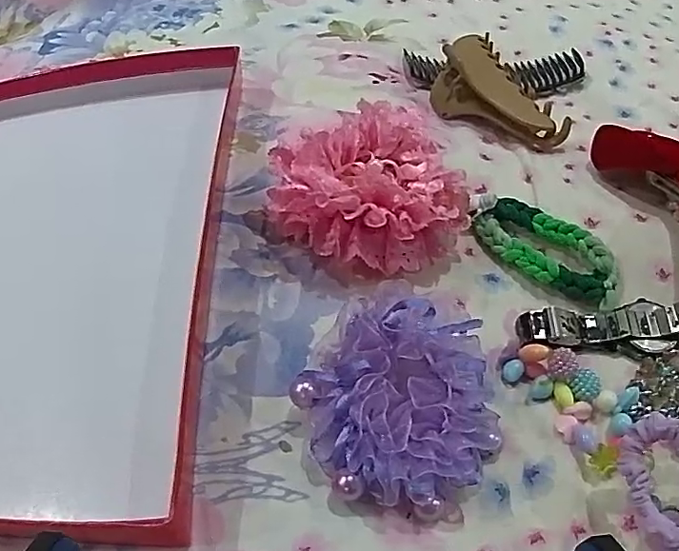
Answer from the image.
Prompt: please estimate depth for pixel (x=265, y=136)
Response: roughly 0.33 m

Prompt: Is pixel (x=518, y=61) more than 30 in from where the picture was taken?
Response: no

